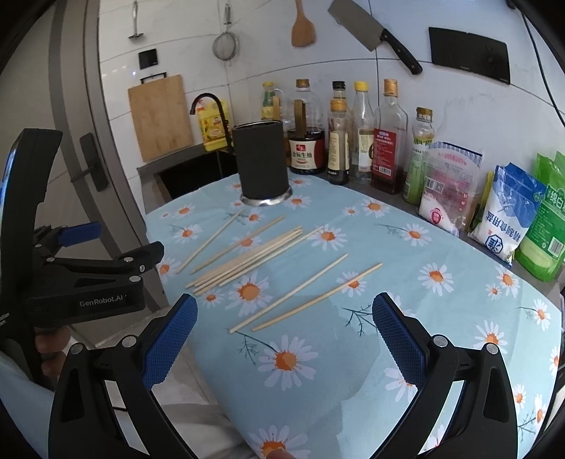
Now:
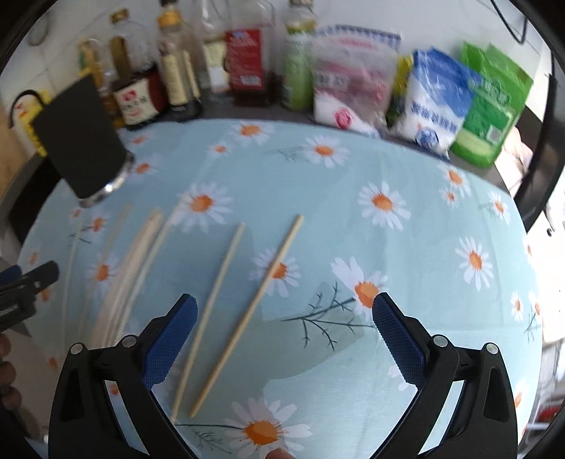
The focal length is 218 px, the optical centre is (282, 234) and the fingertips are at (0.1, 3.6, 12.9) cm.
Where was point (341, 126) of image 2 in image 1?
[434, 222]
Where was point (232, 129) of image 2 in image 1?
[363, 201]
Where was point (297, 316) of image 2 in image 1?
[351, 309]
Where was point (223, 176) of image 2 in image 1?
[347, 227]
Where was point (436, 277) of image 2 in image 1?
[450, 333]
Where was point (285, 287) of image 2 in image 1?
[353, 293]
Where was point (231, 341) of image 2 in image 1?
[306, 304]
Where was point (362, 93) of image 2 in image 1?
[453, 199]
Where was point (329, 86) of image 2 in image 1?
[432, 189]
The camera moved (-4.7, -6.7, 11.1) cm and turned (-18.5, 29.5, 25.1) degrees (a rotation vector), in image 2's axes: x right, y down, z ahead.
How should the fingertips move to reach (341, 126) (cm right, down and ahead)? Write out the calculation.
In image 1: (434, 222)
Lens distortion: too large to triangulate
Depth ≈ 27.0 cm
Right of the camera ≈ 8.3 cm
Down from the camera ≈ -15.1 cm
From the fingertips = (right, down, depth) − fingertips = (8.3, -15.1, 27.0) − (0.1, 3.6, 12.9) = (8.2, -18.7, 14.1) cm
Between the fingers? no
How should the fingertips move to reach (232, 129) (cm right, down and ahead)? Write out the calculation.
In image 1: (363, 201)
Lens distortion: too large to triangulate
Depth ≈ 28.0 cm
Right of the camera ≈ -7.0 cm
Down from the camera ≈ -15.1 cm
From the fingertips = (right, down, depth) − fingertips = (-7.0, -15.1, 28.0) − (0.1, 3.6, 12.9) = (-7.1, -18.7, 15.1) cm
Between the fingers? no
